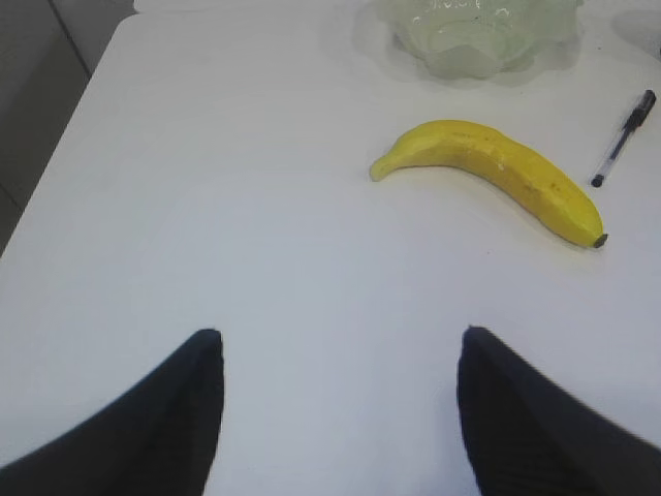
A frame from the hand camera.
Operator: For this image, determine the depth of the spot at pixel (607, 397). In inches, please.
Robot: The camera is 13.3 inches from the spot at pixel (607, 397).
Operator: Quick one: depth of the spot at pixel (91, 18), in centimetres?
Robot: Depth: 120.8 centimetres.
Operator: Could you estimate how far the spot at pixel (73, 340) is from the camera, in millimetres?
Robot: Depth: 384 millimetres.
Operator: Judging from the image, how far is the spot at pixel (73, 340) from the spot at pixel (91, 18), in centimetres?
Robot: It's about 107.6 centimetres.
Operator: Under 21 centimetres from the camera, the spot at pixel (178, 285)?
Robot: no
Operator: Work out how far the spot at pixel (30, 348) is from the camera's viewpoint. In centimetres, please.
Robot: About 38.1 centimetres.
